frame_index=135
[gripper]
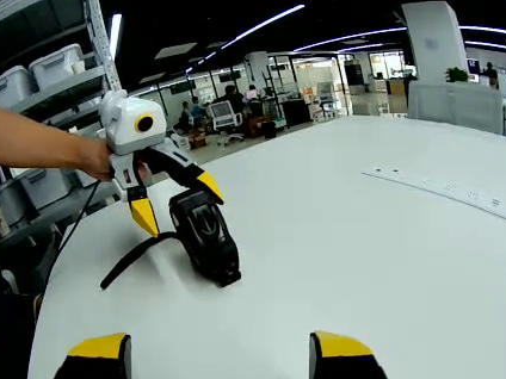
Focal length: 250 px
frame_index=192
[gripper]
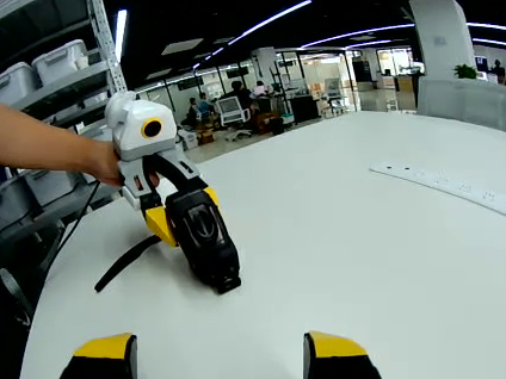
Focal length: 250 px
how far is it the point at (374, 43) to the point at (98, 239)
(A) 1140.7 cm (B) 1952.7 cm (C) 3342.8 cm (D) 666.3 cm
D
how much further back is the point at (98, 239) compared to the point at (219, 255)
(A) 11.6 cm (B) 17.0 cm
B
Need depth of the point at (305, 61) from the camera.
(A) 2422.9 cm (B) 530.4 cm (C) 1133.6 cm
B
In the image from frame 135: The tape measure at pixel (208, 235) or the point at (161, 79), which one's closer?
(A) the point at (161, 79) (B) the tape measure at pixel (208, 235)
B
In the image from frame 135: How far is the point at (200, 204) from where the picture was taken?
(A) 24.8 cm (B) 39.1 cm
A
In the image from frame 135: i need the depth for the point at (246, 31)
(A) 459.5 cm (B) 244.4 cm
A
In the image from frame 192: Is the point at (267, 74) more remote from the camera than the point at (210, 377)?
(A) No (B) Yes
B
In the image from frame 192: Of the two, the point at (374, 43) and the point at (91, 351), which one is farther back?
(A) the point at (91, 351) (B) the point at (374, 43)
B
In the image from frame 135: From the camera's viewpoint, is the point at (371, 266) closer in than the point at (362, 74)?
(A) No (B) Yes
B
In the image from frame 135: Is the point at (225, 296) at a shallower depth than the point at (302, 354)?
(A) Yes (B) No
B
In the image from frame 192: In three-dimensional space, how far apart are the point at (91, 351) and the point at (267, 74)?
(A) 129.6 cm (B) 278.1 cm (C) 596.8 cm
C
